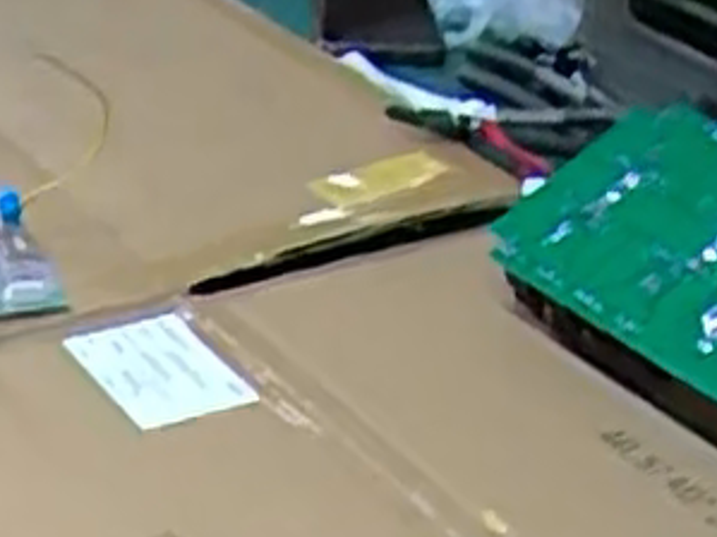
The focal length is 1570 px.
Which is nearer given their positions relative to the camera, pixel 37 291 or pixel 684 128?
pixel 37 291

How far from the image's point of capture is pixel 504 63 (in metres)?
0.96

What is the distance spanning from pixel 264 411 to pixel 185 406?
1.20 inches

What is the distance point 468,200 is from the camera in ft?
2.50

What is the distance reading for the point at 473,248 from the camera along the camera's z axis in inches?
28.46

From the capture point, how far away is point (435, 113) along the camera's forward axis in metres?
0.84

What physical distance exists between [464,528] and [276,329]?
15.4cm

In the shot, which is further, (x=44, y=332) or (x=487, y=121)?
(x=487, y=121)

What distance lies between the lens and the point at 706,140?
2.204 ft

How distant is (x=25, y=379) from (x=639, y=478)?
0.757 ft

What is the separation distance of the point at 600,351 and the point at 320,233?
0.14 meters

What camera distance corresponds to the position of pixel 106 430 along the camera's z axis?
571 millimetres

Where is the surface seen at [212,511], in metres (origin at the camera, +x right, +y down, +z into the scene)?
(-0.049, 0.081, 0.521)

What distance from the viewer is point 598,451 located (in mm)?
581

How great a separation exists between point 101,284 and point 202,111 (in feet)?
0.70

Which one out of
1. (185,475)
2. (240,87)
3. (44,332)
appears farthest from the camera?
(240,87)

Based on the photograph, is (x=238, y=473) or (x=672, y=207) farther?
(x=672, y=207)

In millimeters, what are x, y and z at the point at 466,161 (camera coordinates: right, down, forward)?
(53, -52, 776)

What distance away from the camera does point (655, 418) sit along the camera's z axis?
605mm

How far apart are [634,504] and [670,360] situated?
0.07 metres

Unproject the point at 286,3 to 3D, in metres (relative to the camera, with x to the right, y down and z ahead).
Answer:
(-0.055, -0.203, 1.207)

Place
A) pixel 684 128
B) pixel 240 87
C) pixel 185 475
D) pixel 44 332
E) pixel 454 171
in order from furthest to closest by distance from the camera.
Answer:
pixel 240 87 > pixel 454 171 > pixel 684 128 > pixel 44 332 > pixel 185 475

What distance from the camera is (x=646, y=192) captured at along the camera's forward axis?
0.67 metres
